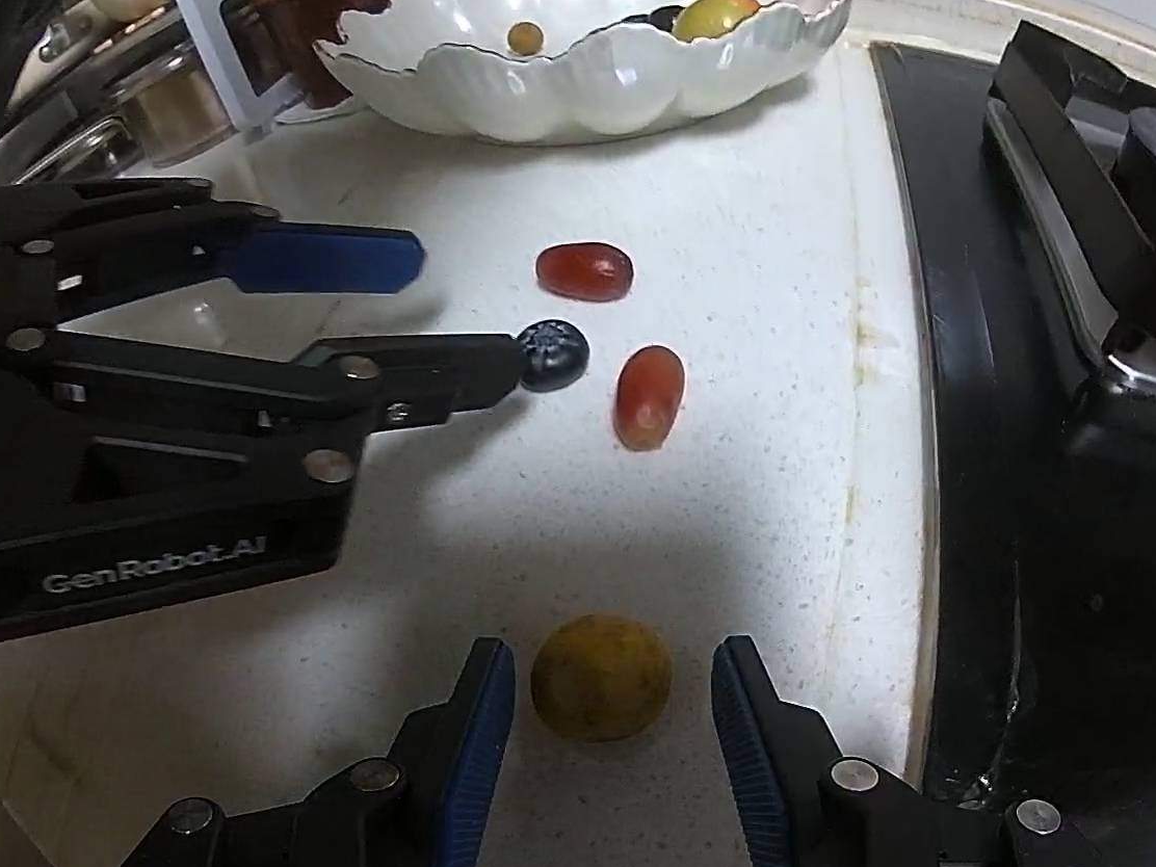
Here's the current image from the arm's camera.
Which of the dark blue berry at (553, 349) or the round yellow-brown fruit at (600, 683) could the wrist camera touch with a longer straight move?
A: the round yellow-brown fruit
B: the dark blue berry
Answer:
B
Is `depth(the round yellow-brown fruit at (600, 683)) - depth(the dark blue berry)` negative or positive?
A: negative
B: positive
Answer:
A
